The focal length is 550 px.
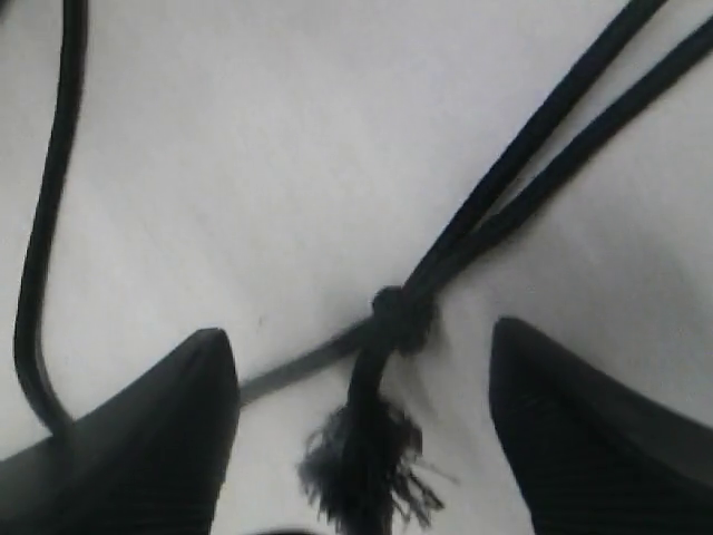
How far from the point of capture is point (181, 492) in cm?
9.2

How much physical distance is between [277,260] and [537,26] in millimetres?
107

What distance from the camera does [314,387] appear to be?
18.6cm

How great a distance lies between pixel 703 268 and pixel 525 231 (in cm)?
4.5

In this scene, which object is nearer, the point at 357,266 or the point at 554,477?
the point at 554,477

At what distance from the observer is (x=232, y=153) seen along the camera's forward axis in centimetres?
19.1

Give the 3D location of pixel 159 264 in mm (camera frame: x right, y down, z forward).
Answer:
(-73, 8, 206)

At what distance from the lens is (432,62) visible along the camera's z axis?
16.5cm

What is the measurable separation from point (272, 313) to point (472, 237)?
2.95 inches

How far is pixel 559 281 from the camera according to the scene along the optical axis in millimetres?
156

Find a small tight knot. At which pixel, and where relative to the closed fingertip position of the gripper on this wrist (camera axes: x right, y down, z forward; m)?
(392, 315), offset (0.010, -0.010, 0.042)

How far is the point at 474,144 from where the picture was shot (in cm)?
16.1

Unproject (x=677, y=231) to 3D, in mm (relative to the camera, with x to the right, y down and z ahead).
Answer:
(85, -3, 145)

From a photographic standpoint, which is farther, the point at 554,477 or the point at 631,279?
the point at 631,279

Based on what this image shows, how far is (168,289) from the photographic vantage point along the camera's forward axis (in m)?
0.205

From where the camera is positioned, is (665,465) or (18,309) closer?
(665,465)

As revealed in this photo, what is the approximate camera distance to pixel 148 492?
78 millimetres

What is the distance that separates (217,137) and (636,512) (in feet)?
0.547
